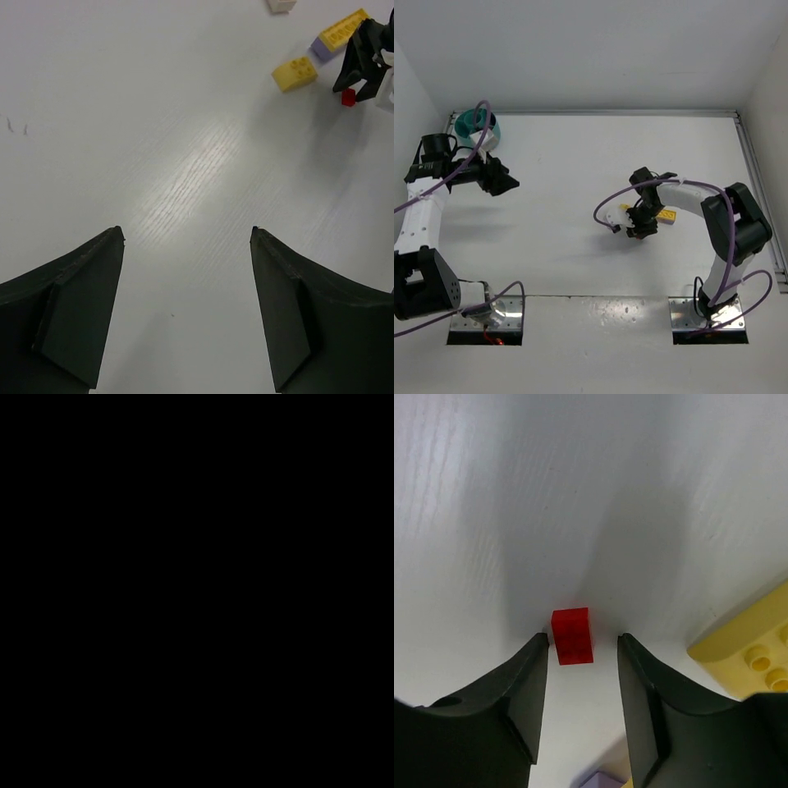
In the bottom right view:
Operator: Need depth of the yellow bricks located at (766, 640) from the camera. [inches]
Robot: around 5.0 in
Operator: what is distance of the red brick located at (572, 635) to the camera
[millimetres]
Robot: around 140 mm
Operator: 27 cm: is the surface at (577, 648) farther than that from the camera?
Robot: no
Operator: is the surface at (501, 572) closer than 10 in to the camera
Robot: yes
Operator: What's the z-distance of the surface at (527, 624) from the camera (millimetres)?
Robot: around 146 mm
